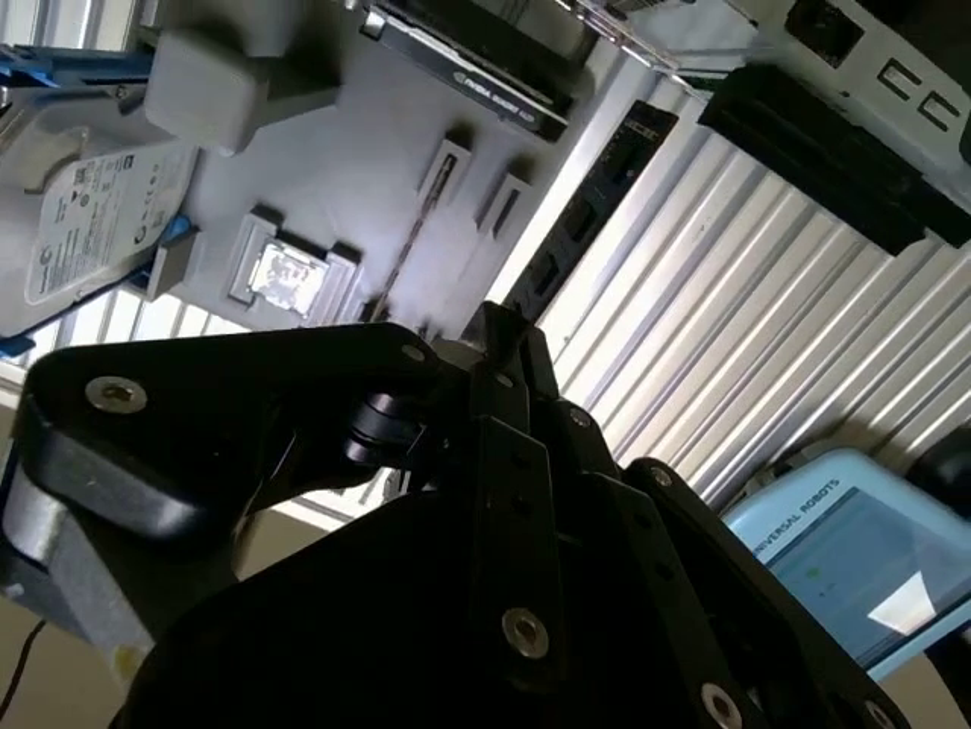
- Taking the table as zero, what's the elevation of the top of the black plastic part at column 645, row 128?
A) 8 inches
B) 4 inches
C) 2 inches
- A) 8 inches
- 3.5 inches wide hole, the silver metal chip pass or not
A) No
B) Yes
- B) Yes
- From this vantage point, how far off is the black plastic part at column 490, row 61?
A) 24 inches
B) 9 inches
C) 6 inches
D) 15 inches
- B) 9 inches
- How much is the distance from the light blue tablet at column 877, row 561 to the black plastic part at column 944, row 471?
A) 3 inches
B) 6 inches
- A) 3 inches
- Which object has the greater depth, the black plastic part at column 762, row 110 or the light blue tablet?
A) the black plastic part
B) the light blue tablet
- B) the light blue tablet
